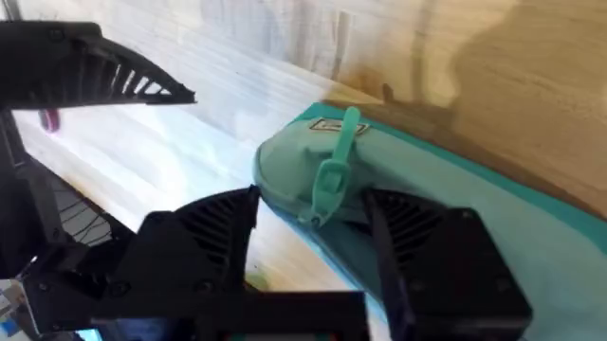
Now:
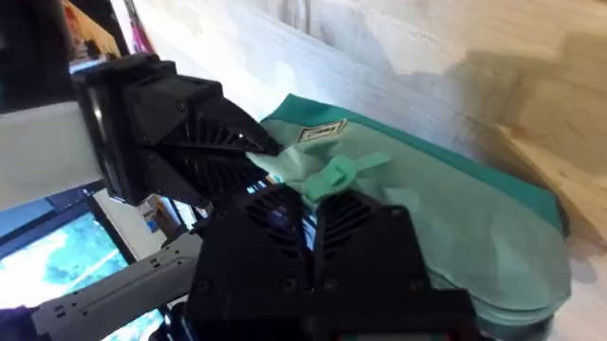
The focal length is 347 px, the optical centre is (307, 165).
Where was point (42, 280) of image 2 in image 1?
out of view
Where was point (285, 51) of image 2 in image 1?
[290, 102]
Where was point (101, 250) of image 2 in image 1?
out of view
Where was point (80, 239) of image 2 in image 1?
out of view
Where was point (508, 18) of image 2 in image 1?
out of view
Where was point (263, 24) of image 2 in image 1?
[256, 65]
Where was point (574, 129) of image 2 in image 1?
out of view
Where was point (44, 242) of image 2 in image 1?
out of view
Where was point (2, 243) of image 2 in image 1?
out of view
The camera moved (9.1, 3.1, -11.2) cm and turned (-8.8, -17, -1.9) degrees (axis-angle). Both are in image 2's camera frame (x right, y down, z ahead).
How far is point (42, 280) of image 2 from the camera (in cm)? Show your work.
In image 1: out of view, so can't triangulate
Depth by eye ≈ 229.9 cm
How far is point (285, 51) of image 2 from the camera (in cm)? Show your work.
In image 1: (290, 102)
Lens distortion: small
Corrected for the turn = (290, 102) rotated by (8.8, 17, 1.9) degrees = (400, 43)
Shift in x = 400 - 285 = 115 px
Pixels from centre = 400 - 307 = 93 px
Depth = (focal length × move right - pixels from centre × move ahead) / shift = (347 × 9.1 - 93 × (-11.2)) / 115 = (3157.7 - (-1041.6)) / 115 = 4199.3 / 115 = 36.5 cm
